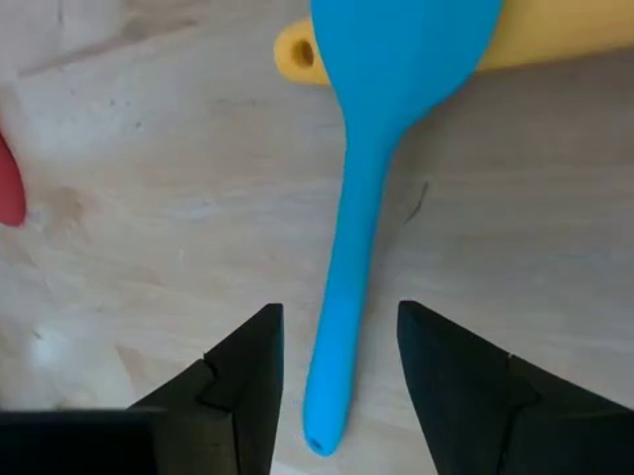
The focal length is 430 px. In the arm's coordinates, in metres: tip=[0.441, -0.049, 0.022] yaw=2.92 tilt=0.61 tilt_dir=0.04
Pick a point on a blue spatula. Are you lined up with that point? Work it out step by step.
Blue spatula: pixel (350, 238)
Going straight down, the gripper lands at: (352, 300)
Offset right in the picture ≈ 0.000 m
Offset up in the picture ≈ 0.019 m
Picture right, in the arm's axes = (cos(yaw), sin(yaw)) = (cos(2.92), sin(2.92)) = (-0.976, 0.220)
Picture up, in the arm's axes = (-sin(yaw), cos(yaw)) = (-0.220, -0.976)
Move = offset right * picture right + offset up * picture up = 0.000 * (-0.976, 0.220) + 0.019 * (-0.220, -0.976) = (-0.004, -0.019) m
Goal = tip + move = (0.441, -0.049) + (-0.004, -0.019) = (0.437, -0.068) m
Distance to move = sqrt((-0.004)^2 + (-0.019)^2) = 0.019 m
Lined up (within 0.02 m)? 0.019 < 0.02, so yes
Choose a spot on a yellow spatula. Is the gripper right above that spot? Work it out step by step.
Yellow spatula: pixel (585, 33)
Going straight down, the gripper lands at: (352, 300)
Offset right in the picture ≈ 0.036 m
Offset up in the picture ≈ 0.066 m
Picture right, in the arm's axes = (cos(yaw), sin(yaw)) = (cos(2.92), sin(2.92)) = (-0.976, 0.220)
Picture up, in the arm's axes = (-sin(yaw), cos(yaw)) = (-0.220, -0.976)
Move = offset right * picture right + offset up * picture up = 0.036 * (-0.976, 0.220) + 0.066 * (-0.220, -0.976) = (-0.050, -0.056) m
Goal = tip + move = (0.441, -0.049) + (-0.050, -0.056) = (0.391, -0.105) m
Distance to move = sqrt((-0.050)^2 + (-0.056)^2) = 0.075 m
Lined up (within 0.02 m)? 0.075 >= 0.02, so no
